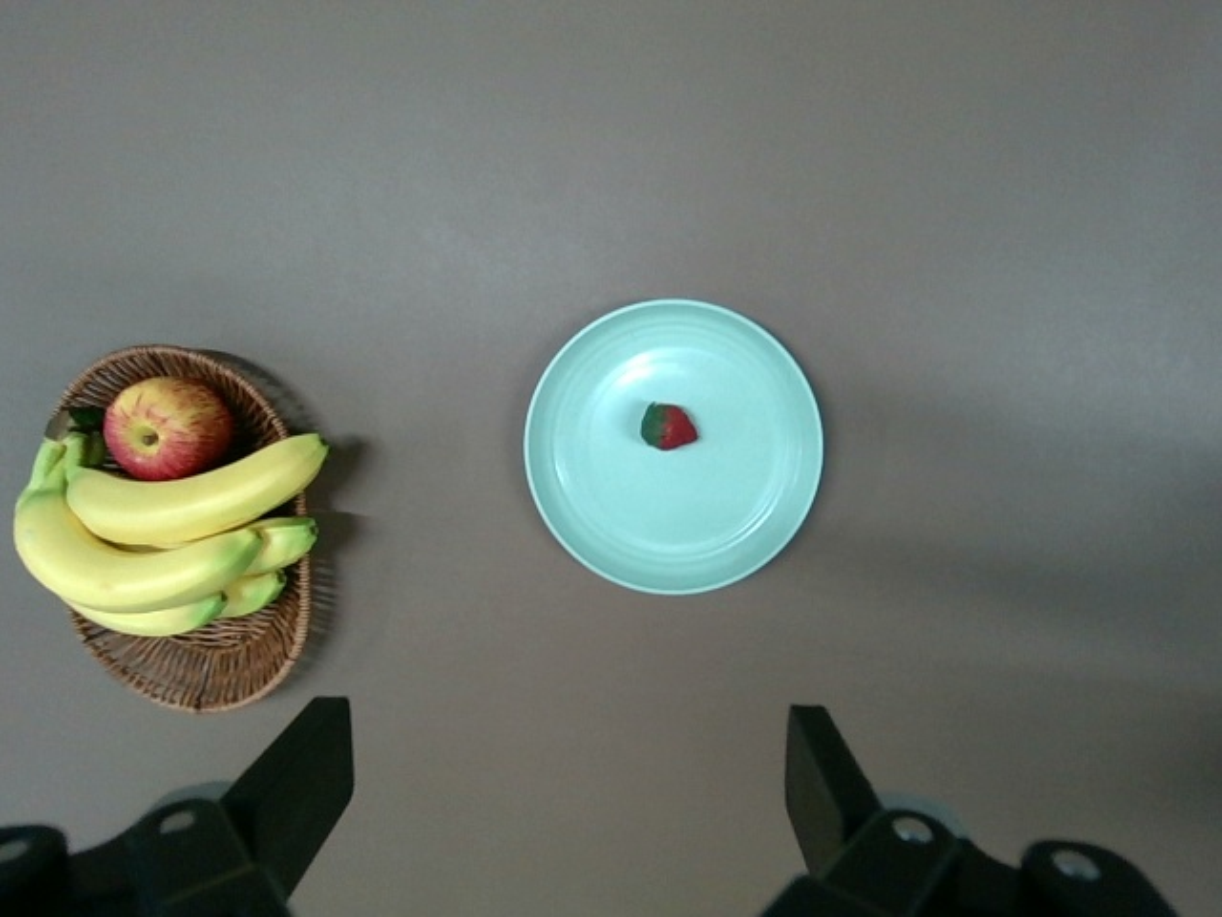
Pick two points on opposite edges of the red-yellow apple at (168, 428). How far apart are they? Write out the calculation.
Actual size ≈ 6.9 cm
Edge pixels: (168, 377), (168, 480)
Apparent size = 480 - 377 = 103 px
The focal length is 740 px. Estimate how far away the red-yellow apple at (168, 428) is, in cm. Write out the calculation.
Depth = focal length × actual size / apparent size = 740 × 6.9 / 103 = 49.6 cm
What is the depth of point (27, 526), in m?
0.489
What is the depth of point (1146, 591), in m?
0.493
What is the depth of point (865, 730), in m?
0.534
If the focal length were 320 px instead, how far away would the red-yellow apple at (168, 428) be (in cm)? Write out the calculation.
Depth = focal length × actual size / apparent size = 320 × 6.9 / 103 = 21.4 cm
